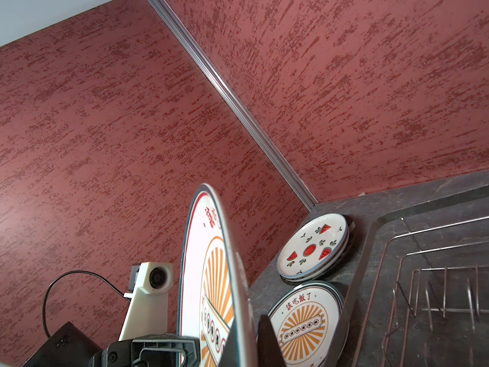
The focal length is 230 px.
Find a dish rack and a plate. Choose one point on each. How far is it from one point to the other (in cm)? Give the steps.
Dish rack: pixel (469, 338), depth: about 25.3 cm
Plate: pixel (314, 244), depth: about 57.9 cm
Gap in the image plane: about 8.3 cm
Depth gap = 57.9 - 25.3 = 32.6 cm
Straight-line distance = sqrt(gap in the image plane^2 + depth gap^2) = sqrt(8.3^2 + 32.6^2) = 33.6 cm
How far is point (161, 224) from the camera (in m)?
0.707
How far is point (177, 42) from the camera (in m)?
0.805
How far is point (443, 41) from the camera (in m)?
0.367
